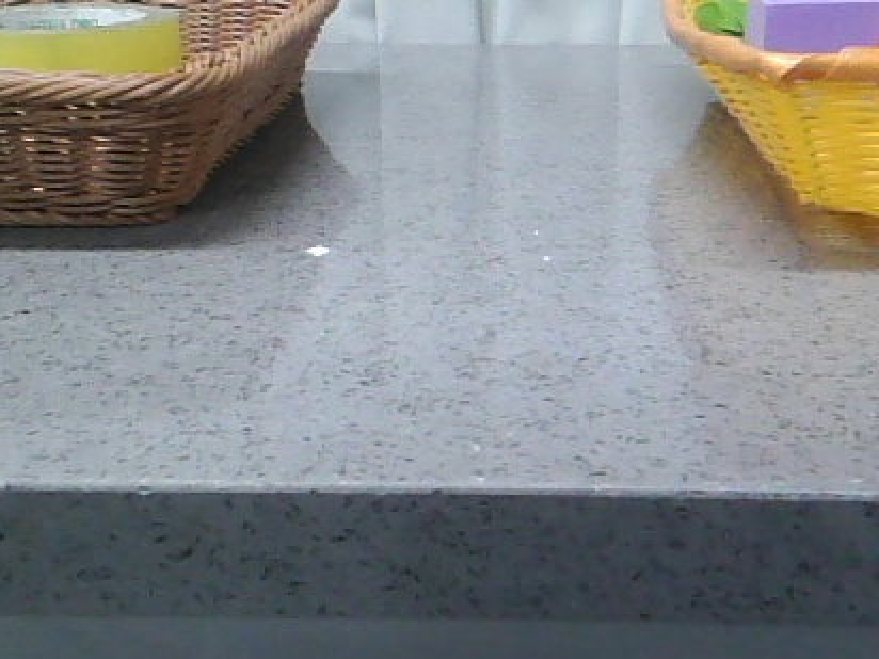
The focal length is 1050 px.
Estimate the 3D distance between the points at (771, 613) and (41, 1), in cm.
61.6
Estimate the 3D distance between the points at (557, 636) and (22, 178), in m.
0.266
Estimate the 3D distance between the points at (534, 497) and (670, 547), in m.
0.035
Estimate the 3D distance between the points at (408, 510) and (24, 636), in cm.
12.5
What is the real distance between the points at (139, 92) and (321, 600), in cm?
19.9
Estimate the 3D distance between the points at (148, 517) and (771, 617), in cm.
15.5
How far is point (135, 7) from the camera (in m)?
0.672
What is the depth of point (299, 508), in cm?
25.3
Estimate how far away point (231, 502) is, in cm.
25.3
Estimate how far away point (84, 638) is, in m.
0.293
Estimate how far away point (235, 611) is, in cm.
26.5
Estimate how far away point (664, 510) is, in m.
0.251
